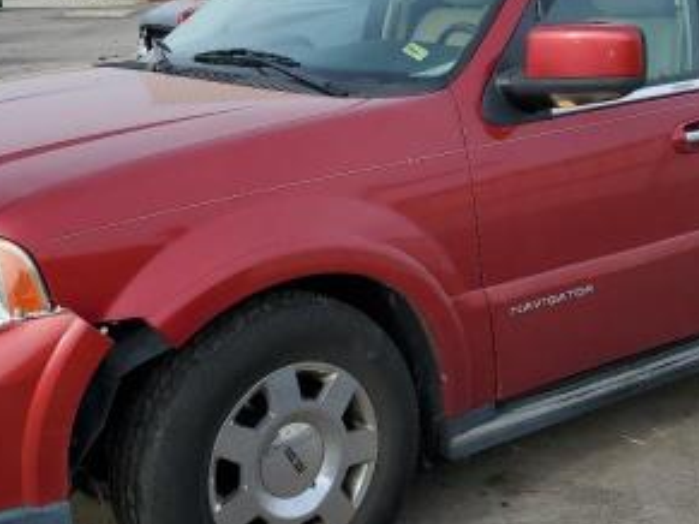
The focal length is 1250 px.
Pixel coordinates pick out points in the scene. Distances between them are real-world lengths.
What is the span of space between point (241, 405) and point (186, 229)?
1.47 feet

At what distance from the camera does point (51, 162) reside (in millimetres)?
2943

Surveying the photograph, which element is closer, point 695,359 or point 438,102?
point 438,102

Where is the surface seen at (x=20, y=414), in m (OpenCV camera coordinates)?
(-0.70, 0.33, 2.72)

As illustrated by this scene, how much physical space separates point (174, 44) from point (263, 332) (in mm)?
1582

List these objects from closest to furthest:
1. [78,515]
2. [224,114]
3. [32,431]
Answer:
[32,431] → [224,114] → [78,515]

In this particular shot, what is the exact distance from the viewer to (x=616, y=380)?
12.5ft

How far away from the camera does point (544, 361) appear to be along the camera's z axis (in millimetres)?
3615

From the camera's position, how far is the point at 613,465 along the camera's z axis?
4.09 m

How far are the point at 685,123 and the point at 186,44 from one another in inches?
65.1

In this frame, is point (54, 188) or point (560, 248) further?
point (560, 248)

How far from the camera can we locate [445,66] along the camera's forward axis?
136 inches

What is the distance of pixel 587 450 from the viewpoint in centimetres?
421

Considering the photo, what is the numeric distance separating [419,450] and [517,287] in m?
0.53

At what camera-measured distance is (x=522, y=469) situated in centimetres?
408

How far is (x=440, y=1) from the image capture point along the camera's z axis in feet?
12.1

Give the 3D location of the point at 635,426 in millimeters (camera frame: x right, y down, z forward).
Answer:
(1014, 584, 4403)

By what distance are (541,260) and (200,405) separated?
3.71ft

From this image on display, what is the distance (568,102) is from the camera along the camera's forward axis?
353 centimetres

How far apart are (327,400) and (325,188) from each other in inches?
20.8

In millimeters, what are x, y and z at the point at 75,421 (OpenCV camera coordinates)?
(-616, 360, 2857)

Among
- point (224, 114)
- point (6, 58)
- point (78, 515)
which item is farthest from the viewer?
point (6, 58)

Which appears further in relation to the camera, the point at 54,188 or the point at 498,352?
the point at 498,352
